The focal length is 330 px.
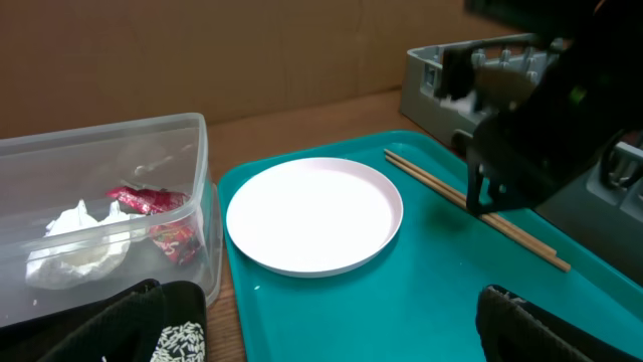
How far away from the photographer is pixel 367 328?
0.26m

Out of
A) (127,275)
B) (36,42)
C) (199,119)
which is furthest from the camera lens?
(36,42)

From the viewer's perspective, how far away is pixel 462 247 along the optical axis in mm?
320

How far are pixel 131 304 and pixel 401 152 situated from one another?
0.43 m

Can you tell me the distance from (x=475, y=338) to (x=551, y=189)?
0.12 meters

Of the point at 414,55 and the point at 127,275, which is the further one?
the point at 414,55

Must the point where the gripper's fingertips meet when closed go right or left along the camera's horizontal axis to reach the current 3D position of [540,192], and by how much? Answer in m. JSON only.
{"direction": "right", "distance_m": 0.151}

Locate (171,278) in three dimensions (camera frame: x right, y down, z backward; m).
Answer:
(-0.117, 0.074, -0.252)

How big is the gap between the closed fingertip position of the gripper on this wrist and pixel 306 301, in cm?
19.7

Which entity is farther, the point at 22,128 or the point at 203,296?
the point at 22,128

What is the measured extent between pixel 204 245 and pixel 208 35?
1.298 feet

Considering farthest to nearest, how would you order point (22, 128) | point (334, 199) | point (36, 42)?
point (22, 128), point (36, 42), point (334, 199)

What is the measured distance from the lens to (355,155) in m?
0.47

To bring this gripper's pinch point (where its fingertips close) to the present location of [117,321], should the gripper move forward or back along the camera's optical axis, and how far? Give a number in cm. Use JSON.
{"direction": "back", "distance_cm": 2.2}

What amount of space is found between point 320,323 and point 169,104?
45.5 cm

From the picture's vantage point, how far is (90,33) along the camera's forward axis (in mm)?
464

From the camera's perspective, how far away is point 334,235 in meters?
0.34

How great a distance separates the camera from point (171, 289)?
0.25 m

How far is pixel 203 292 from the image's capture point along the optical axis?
0.900 feet

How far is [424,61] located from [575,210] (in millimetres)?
297

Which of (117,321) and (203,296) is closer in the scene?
(117,321)

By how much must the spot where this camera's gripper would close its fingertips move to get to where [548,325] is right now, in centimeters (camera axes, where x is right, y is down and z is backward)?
(4.9, -0.3, 2.7)

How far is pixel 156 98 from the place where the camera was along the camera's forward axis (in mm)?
536

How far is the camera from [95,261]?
0.23 m

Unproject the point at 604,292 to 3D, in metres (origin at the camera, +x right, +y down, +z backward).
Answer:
(0.237, 0.092, -0.271)

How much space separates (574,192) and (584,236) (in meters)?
0.04

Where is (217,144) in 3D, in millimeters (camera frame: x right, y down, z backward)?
(-169, -61, -526)
